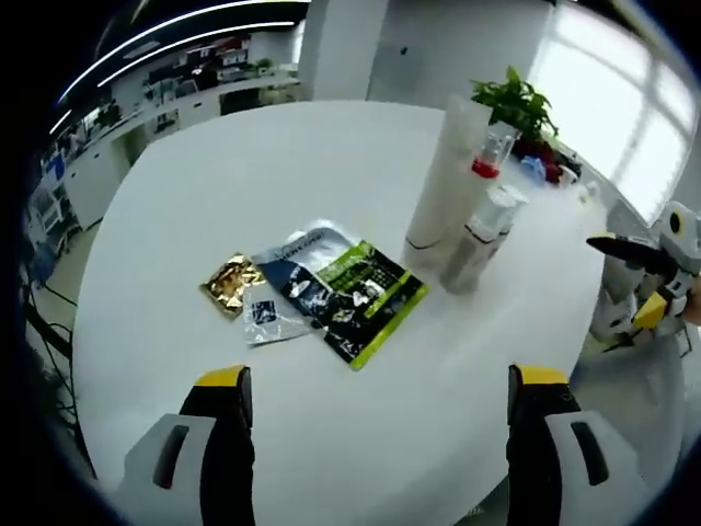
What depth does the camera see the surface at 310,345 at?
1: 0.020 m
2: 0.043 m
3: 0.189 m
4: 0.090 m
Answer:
3
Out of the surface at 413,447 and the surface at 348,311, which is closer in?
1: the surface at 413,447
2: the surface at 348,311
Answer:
1
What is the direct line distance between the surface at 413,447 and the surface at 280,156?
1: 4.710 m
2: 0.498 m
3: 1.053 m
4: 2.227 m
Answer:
2
